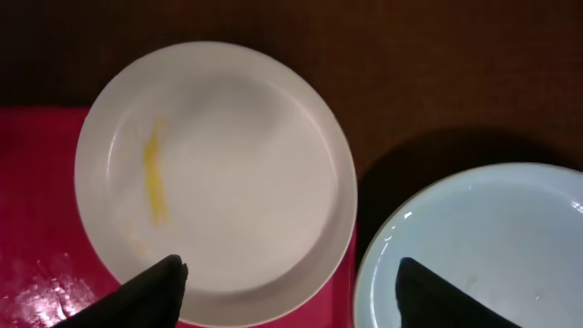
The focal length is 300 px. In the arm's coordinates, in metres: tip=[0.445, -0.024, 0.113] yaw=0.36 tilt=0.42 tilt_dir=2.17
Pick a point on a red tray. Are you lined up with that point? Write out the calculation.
Red tray: at (56, 277)
Where the gripper would land: (306, 209)
Error right in the picture ≈ -0.205 m
Error up in the picture ≈ -0.064 m
Picture right, in the arm's axes = (cos(yaw), sin(yaw)) = (cos(0.36), sin(0.36)) = (0.936, 0.352)
Picture up, in the arm's axes = (-sin(yaw), cos(yaw)) = (-0.352, 0.936)
Move = error right × picture right + error up × picture up = -0.205 × (0.936, 0.352) + (-0.064) × (-0.352, 0.936) = (-0.169, -0.132) m
Target = tip + move = (0.445, -0.024) + (-0.169, -0.132) = (0.276, -0.156) m
Length of the move = √((-0.169)² + (-0.132)²) = 0.214 m
Lined up (within 0.02 m)? 0.214 ≥ 0.02, so no
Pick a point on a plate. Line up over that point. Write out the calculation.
Plate: at (215, 178)
Where the gripper would land: (306, 209)
Error right in the picture ≈ -0.068 m
Error up in the picture ≈ 0.020 m
Picture right, in the arm's axes = (cos(yaw), sin(yaw)) = (cos(0.36), sin(0.36)) = (0.936, 0.352)
Picture up, in the arm's axes = (-sin(yaw), cos(yaw)) = (-0.352, 0.936)
Move = error right × picture right + error up × picture up = -0.068 × (0.936, 0.352) + 0.020 × (-0.352, 0.936) = (-0.071, -0.005) m
Target = tip + move = (0.445, -0.024) + (-0.071, -0.005) = (0.374, -0.029) m
Length of the move = √((-0.071)² + (-0.005)²) = 0.071 m
Lined up to begin with (within 0.02 m)? 0.071 ≥ 0.02, so no
